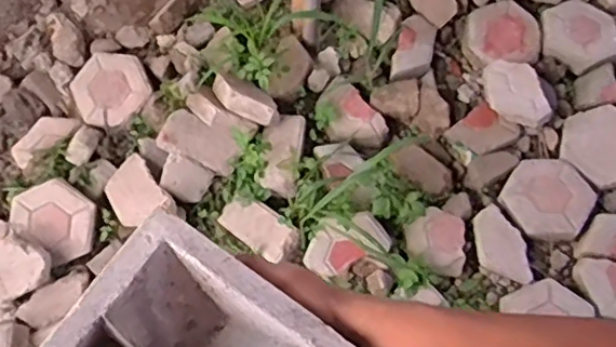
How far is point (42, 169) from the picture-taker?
1609mm

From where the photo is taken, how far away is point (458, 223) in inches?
63.96

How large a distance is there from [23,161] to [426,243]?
1.04 meters

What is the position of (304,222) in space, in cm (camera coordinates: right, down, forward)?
(-1.0, 11.8, 155.9)

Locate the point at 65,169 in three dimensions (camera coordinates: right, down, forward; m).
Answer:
(-0.629, -0.012, 1.627)

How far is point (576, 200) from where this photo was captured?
1675mm

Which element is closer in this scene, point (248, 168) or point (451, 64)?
point (248, 168)

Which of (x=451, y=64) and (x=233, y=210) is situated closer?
(x=233, y=210)

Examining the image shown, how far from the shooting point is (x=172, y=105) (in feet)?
5.41

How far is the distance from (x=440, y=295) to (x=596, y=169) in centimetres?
53.8

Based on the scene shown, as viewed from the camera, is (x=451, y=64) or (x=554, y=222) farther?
(x=451, y=64)

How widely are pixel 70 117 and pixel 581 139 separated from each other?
1342 mm

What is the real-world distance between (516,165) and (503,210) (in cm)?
12.5

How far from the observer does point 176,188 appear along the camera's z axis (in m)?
1.60

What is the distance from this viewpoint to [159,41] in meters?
1.76

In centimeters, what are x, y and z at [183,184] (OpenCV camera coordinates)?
(-31.6, 2.7, 160.7)

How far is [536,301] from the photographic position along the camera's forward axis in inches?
60.54

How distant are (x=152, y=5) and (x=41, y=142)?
516 millimetres

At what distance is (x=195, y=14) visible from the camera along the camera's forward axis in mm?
1758

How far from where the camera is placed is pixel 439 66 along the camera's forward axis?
6.001ft

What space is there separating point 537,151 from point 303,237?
682 millimetres
